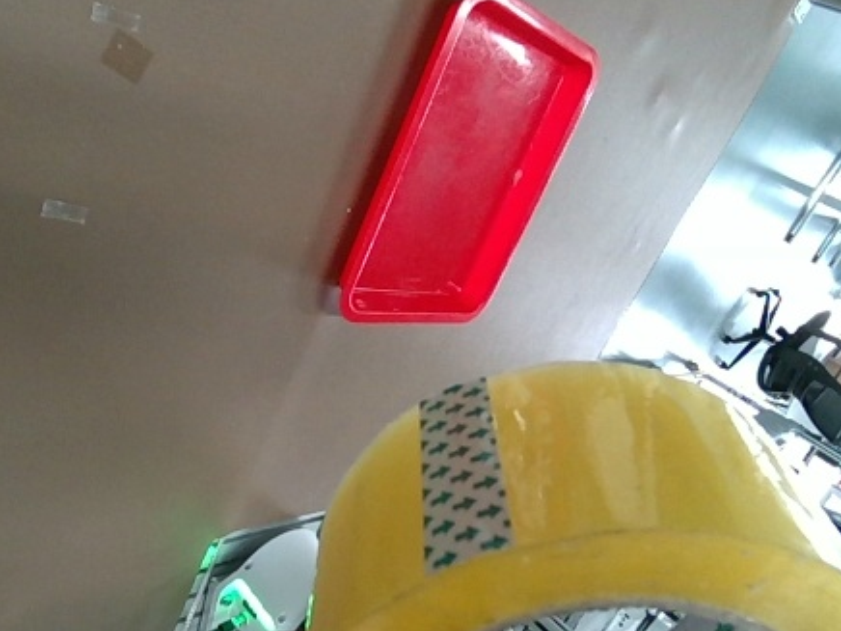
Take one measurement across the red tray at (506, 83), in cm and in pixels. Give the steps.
Actual size ~ 34.7 cm
Edges: (388, 321), (539, 14)
Size in pixels = sqrt((539 - 388)**2 + (321 - 14)**2) = 342 px
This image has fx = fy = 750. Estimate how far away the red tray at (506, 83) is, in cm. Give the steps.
Distance from the camera = focal length * actual size / size in pixels = 750 * 34.7 / 342 = 76.1 cm
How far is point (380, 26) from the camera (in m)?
0.629
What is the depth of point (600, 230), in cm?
116.3
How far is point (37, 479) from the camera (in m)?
0.642
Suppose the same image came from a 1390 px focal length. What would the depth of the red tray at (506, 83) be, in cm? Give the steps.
Distance from the camera = focal length * actual size / size in pixels = 1390 * 34.7 / 342 = 141.0 cm
